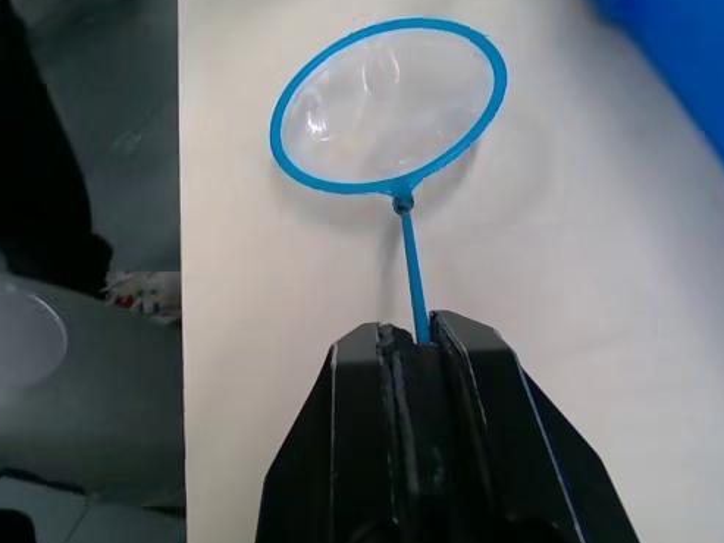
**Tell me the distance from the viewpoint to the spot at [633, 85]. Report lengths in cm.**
It's about 17.2 centimetres away.

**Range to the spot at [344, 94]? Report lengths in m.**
0.186 metres or so.

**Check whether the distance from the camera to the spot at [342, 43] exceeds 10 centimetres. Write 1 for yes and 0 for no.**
1

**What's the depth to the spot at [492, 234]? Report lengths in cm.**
I'd say 15.4 centimetres.

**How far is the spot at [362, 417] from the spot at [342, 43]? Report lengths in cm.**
About 15.8 centimetres, straight-line.

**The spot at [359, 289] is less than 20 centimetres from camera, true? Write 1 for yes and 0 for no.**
1

